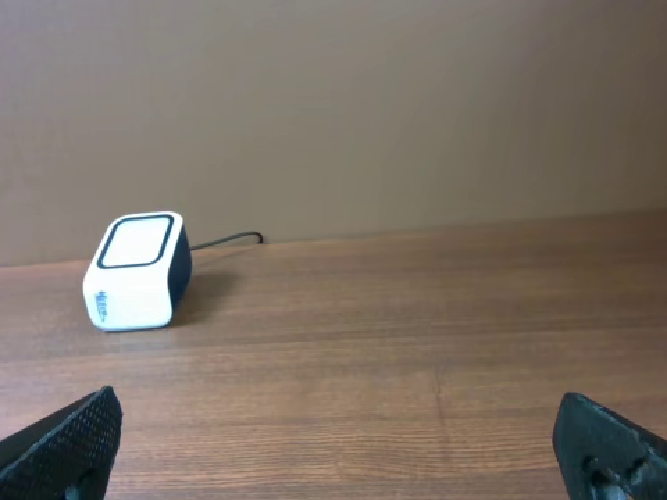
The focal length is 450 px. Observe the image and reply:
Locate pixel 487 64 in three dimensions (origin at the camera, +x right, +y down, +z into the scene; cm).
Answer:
(18.4, -22.2, 53.5)

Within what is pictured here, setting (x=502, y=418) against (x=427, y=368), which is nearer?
(x=502, y=418)

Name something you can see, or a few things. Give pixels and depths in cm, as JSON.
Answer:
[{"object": "boxy white scanner", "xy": [136, 271], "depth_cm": 46.0}]

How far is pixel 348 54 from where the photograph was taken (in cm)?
53.2

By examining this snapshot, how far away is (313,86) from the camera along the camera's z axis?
55.0 centimetres

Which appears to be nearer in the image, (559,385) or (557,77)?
(559,385)

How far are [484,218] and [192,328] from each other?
1.347 ft

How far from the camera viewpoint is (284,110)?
0.564 metres

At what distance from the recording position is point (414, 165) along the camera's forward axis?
0.594 metres

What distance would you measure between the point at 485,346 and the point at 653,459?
1.127 ft

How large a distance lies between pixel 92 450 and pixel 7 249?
2.363 feet

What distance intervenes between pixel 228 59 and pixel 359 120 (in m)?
0.173

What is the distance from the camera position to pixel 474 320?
43.3 centimetres

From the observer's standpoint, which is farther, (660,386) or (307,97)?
(307,97)

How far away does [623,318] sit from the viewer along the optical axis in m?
0.409

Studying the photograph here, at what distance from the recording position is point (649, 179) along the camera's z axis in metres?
0.599

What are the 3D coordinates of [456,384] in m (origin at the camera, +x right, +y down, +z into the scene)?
(0.098, 0.107, 0.357)

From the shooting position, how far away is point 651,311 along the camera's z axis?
41.6 cm
